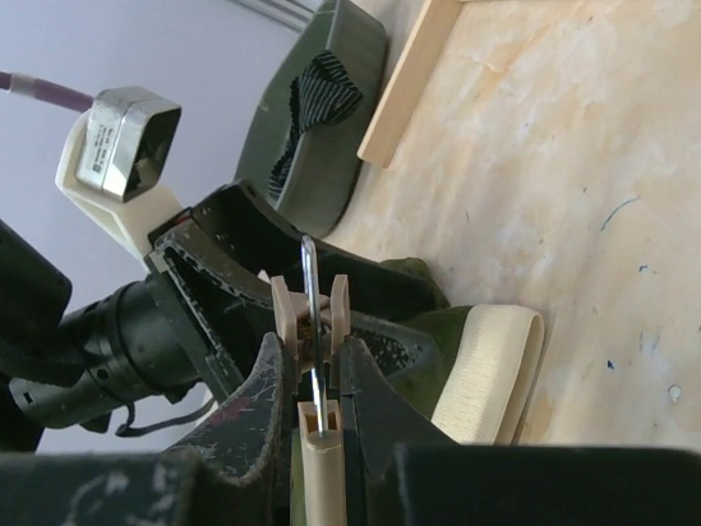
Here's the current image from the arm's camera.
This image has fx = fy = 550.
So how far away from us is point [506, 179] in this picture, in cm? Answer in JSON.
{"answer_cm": 28.3}
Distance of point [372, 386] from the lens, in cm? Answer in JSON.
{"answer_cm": 10.4}
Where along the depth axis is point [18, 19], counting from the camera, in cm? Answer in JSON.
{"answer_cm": 76.5}
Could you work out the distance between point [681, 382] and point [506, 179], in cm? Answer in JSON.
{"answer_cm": 14.2}
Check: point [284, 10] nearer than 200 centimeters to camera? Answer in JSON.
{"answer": true}
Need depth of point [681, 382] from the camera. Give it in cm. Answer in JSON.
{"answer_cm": 16.6}
